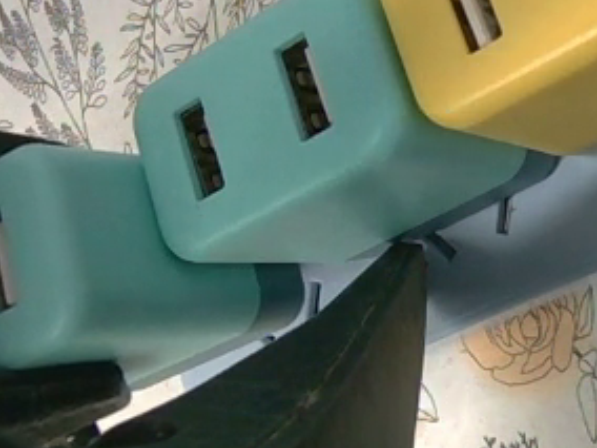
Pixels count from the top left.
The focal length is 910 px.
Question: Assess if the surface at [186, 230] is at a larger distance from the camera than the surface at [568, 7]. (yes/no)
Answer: yes

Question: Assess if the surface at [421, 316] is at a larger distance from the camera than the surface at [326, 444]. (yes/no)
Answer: yes

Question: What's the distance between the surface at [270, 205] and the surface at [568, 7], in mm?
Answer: 44 mm

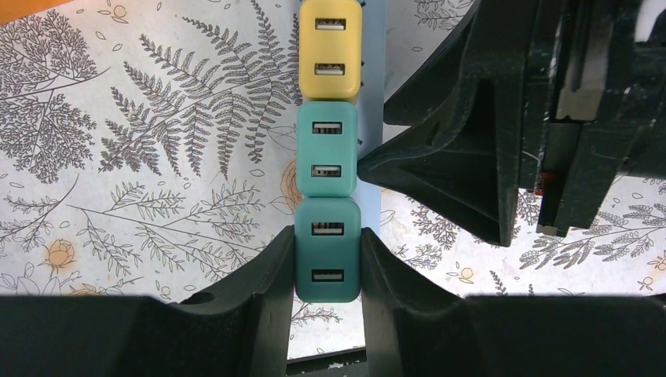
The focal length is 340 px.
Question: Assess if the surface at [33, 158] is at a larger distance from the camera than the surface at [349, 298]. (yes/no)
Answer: yes

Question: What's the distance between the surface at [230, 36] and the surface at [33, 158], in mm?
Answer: 150 mm

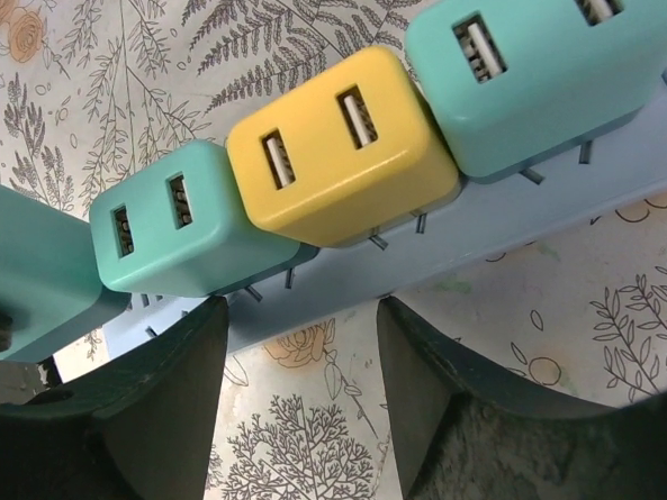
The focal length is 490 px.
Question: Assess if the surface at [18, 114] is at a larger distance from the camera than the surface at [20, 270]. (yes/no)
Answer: yes

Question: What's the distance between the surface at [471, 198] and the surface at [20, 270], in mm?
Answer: 108 mm

